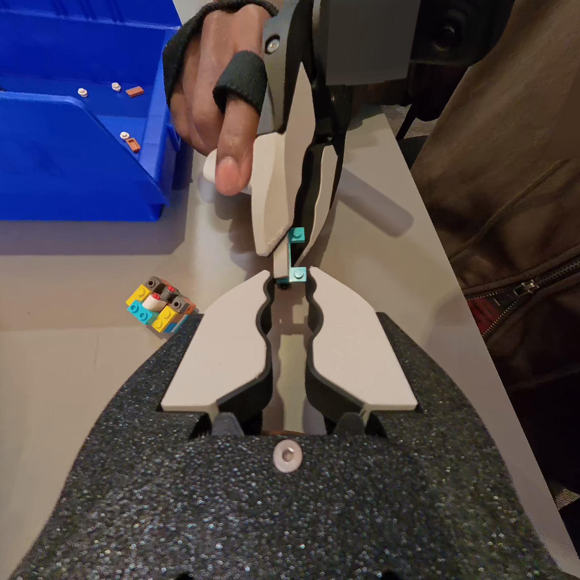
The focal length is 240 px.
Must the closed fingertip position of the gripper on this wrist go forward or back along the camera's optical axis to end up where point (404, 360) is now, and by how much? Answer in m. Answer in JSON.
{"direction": "back", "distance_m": 0.069}

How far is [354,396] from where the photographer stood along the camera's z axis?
2.56 inches

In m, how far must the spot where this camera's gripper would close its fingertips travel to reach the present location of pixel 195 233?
0.111

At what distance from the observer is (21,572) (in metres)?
0.040

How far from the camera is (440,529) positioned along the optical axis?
0.134 ft

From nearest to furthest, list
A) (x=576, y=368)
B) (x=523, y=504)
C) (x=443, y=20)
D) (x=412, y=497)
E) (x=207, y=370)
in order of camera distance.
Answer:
(x=412, y=497)
(x=207, y=370)
(x=443, y=20)
(x=523, y=504)
(x=576, y=368)

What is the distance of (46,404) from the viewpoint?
0.150 meters

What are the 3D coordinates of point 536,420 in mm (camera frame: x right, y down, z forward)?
(230, 122, 227)

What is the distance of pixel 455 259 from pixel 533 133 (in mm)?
107

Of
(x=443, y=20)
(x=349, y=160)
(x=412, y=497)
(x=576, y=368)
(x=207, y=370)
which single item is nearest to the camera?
(x=412, y=497)

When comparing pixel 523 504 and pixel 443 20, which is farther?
pixel 523 504

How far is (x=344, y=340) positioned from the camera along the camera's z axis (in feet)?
0.270

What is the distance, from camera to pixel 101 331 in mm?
170

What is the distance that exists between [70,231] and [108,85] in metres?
0.188

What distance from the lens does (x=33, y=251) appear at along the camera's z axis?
18.7cm

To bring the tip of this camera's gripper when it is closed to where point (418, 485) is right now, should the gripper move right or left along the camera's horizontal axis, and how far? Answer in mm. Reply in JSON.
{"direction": "right", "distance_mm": 25}

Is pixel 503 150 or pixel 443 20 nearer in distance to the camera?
pixel 443 20

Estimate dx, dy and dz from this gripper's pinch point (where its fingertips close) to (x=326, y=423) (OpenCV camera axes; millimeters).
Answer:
(25, 98, 18)

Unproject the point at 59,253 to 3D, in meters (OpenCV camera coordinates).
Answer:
(-0.179, -0.028, 0.188)

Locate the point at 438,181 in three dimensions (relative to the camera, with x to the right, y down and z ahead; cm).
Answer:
(14.5, -10.7, 23.9)

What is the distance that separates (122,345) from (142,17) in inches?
11.66

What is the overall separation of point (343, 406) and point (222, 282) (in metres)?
0.151

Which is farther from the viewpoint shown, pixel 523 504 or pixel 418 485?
pixel 523 504

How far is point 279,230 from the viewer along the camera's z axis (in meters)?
0.124

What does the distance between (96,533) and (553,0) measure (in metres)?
0.318

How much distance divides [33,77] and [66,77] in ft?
0.106

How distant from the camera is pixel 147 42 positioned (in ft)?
0.781
